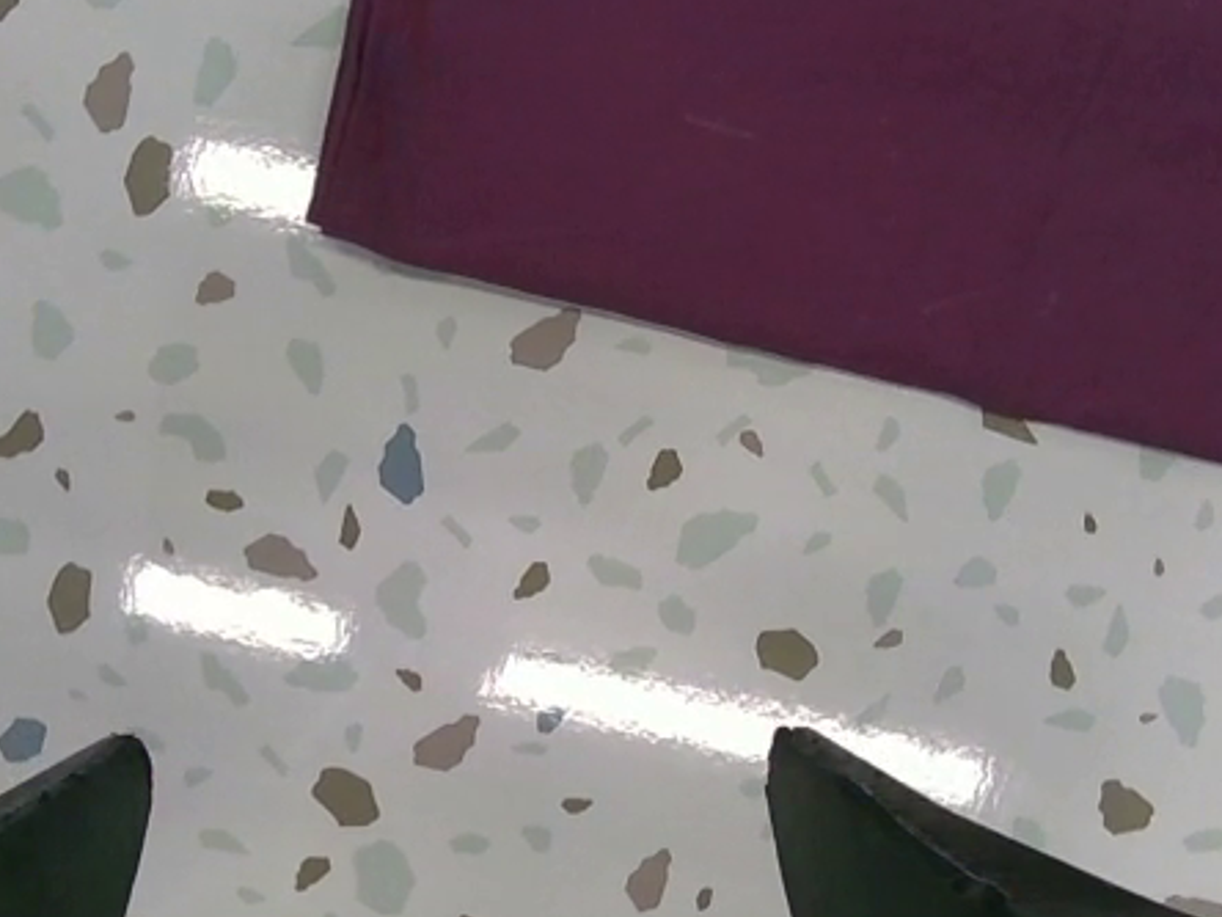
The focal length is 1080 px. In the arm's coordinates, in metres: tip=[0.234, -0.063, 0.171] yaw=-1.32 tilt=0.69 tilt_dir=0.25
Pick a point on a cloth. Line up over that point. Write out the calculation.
Cloth: at (1030, 161)
Going straight down, the gripper lands at: (482, 572)
Gap right in the picture ≈ 0.149 m
Gap up in the picture ≈ 0.114 m
Picture right, in the arm's axes = (cos(yaw), sin(yaw)) = (cos(-1.32), sin(-1.32)) = (0.248, -0.969)
Picture up, in the arm's axes = (-sin(yaw), cos(yaw)) = (0.969, 0.248)
Move = gap right * picture right + gap up * picture up = 0.149 * (0.248, -0.969) + 0.114 * (0.969, 0.248) = (0.147, -0.116) m
Goal = tip + move = (0.234, -0.063) + (0.147, -0.116) = (0.381, -0.179) m
Distance to move = sqrt(0.147^2 + (-0.116)^2) = 0.187 m
Already lined up (within 0.02 m)? 0.187 >= 0.02, so no
